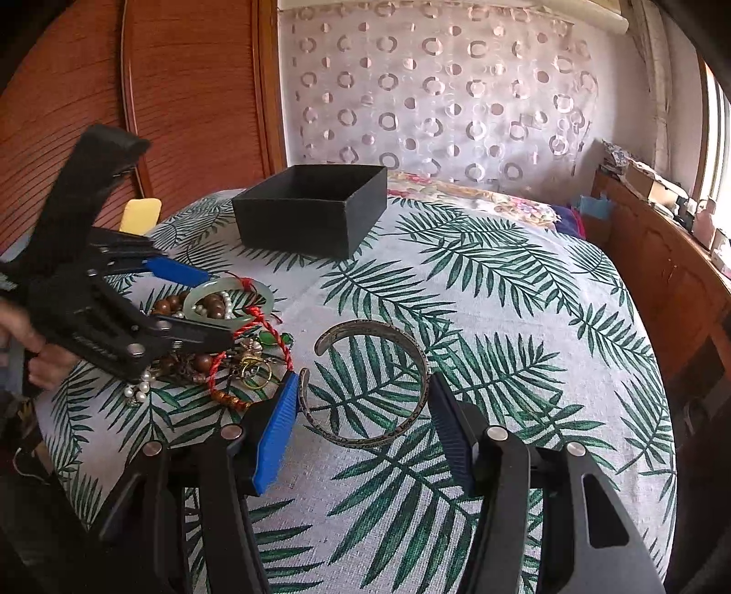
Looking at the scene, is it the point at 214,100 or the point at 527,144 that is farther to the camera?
the point at 527,144

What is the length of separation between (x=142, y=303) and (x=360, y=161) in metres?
2.119

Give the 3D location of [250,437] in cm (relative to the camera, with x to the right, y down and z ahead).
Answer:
(-3.4, 3.8, 7.3)

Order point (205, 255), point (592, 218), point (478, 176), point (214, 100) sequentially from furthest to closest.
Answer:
point (478, 176)
point (592, 218)
point (214, 100)
point (205, 255)

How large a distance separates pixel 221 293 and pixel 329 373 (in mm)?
121

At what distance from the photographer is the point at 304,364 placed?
166mm

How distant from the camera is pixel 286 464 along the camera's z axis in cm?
12.0

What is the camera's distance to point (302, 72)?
1.584m

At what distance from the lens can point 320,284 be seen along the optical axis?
0.738 ft

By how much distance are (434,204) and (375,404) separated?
28.7 cm

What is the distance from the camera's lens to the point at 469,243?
0.887 feet

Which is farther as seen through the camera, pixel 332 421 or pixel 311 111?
pixel 311 111

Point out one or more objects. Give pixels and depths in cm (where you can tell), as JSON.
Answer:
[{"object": "leaf-print cloth", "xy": [502, 293], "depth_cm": 21.0}, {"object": "metal cuff", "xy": [414, 352]}, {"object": "black box", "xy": [315, 214], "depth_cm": 22.3}]

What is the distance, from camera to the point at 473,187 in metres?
1.840

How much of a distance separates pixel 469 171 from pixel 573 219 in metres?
0.976

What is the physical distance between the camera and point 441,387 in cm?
9.9

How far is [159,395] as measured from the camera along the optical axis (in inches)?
5.69

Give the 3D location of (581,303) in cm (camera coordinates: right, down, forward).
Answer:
(19.4, -0.5, 19.7)
